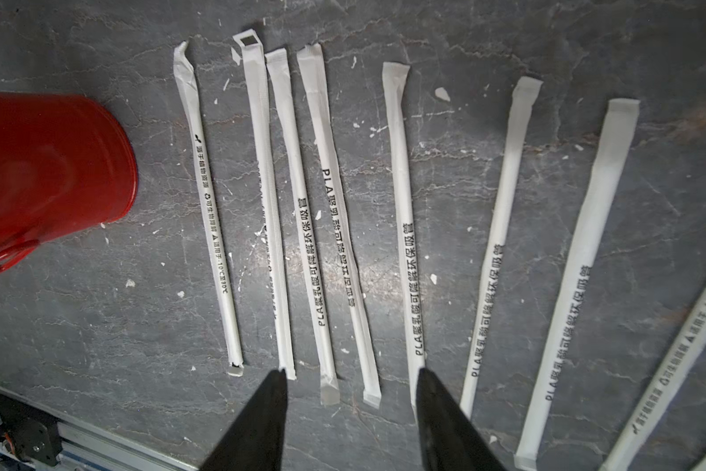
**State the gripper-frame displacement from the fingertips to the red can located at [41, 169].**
18.2 cm left, 3.2 cm up, 9.9 cm forward.

